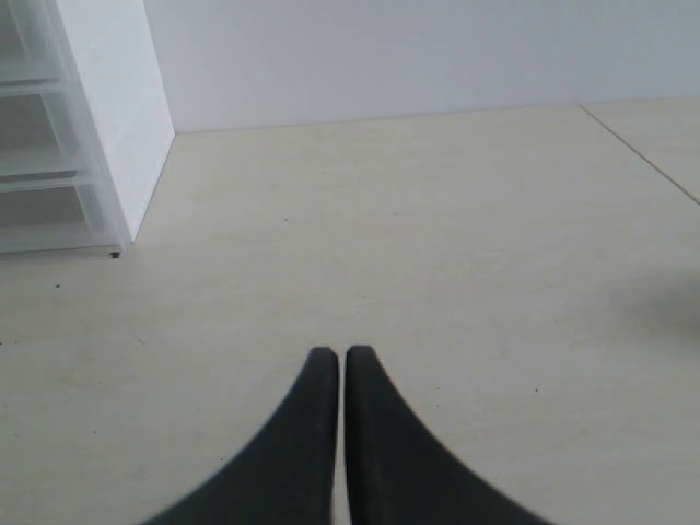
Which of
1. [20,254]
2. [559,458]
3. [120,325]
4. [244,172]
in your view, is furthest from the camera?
[244,172]

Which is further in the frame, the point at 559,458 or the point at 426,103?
the point at 426,103

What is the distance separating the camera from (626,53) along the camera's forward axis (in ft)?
2.152

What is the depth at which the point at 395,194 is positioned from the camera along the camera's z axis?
531 millimetres

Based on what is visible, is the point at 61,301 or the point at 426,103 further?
the point at 426,103

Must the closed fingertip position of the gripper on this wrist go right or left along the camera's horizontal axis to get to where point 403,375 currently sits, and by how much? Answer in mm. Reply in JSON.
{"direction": "right", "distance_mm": 35}

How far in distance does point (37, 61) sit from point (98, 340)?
0.197 metres

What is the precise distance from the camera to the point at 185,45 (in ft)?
1.984

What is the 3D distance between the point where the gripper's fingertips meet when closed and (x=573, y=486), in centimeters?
22.0

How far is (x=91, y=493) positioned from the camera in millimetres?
287

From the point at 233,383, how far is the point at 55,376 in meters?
0.118

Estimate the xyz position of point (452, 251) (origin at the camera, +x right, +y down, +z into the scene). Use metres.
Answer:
(0.087, 0.009, 0.450)

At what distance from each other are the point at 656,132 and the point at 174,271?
54.5 cm

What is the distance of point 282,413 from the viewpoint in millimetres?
87

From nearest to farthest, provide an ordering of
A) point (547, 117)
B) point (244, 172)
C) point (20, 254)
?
point (20, 254) → point (244, 172) → point (547, 117)

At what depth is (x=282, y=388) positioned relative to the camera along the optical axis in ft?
1.110

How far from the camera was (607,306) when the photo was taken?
388mm

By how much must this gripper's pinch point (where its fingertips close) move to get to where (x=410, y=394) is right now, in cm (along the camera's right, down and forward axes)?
(3.9, 6.3, 21.2)

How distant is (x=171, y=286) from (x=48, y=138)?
14.3 cm

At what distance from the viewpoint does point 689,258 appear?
0.431 m

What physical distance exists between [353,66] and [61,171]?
34.7 centimetres

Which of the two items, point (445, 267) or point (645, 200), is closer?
point (445, 267)

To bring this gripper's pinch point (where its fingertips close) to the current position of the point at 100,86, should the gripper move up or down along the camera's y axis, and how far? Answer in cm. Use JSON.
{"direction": "up", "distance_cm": 15.2}

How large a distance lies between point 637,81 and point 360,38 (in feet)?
1.161

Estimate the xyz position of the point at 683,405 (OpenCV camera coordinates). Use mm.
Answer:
(196, 96, 319)

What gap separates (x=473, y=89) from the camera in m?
0.666

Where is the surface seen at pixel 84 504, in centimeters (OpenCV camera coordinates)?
(-13.7, 13.7, 28.2)
